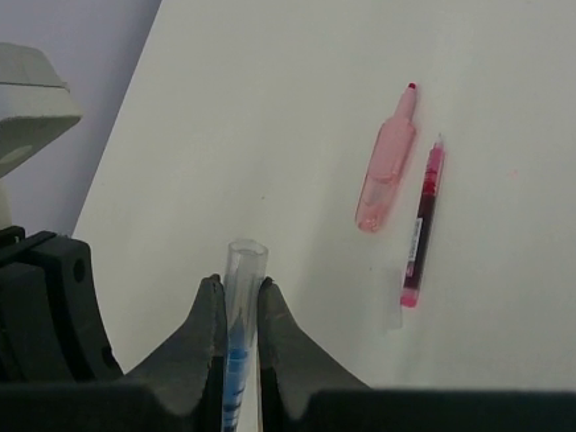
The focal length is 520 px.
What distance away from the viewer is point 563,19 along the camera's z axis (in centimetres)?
34.9

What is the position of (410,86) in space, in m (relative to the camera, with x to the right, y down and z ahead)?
(0.091, -0.097, 0.398)

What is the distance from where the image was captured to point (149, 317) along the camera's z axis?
0.488 m

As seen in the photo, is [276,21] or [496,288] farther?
[276,21]

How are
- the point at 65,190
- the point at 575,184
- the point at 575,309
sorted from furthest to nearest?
the point at 65,190 → the point at 575,184 → the point at 575,309

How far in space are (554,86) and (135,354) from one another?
40.6 cm

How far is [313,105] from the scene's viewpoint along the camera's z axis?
1.507ft

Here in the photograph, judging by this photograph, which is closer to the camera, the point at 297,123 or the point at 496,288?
the point at 496,288

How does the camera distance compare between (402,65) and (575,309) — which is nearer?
(575,309)

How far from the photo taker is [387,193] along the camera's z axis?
14.63 inches

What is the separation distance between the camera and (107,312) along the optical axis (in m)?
0.533

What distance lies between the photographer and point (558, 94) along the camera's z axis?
332 millimetres

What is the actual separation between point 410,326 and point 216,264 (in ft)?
0.630

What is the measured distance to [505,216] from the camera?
323 mm

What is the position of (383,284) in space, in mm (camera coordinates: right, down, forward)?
(64, 47, 355)

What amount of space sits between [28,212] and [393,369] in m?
0.504

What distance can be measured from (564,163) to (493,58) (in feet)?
0.318

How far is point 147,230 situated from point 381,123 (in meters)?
0.273

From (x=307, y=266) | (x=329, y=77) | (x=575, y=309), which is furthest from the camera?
(x=329, y=77)

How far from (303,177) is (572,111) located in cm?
19.6

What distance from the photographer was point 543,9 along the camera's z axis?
1.181 ft

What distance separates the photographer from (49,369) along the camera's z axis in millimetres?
143

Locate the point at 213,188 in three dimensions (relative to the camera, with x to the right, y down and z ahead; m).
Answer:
(-0.073, -0.027, 0.501)
